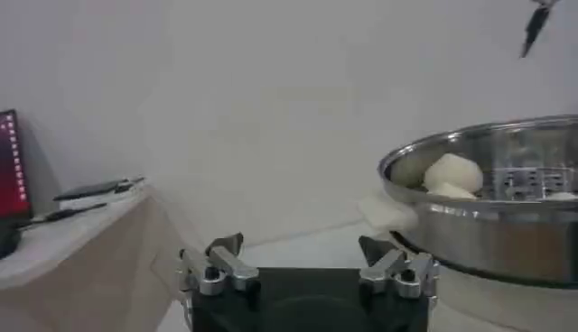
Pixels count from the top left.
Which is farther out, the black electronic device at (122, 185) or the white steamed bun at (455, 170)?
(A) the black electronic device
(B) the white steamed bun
(A)
